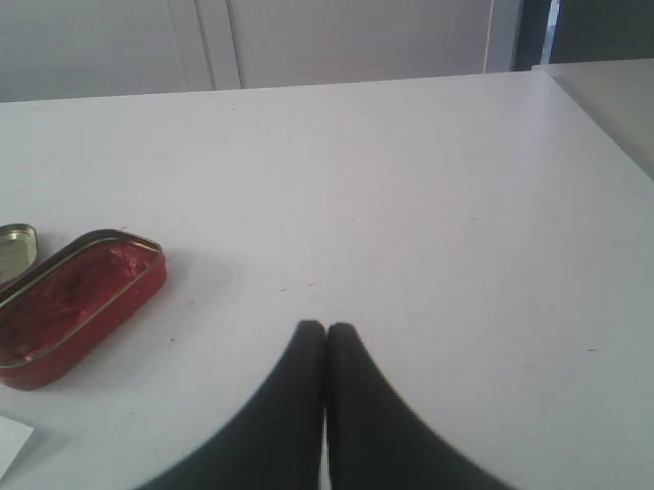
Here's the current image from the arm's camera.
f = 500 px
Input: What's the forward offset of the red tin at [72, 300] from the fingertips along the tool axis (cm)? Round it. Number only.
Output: 22
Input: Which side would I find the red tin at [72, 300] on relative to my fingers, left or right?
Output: left
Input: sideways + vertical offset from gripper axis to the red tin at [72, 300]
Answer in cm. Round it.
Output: 18 to the left, 11 down
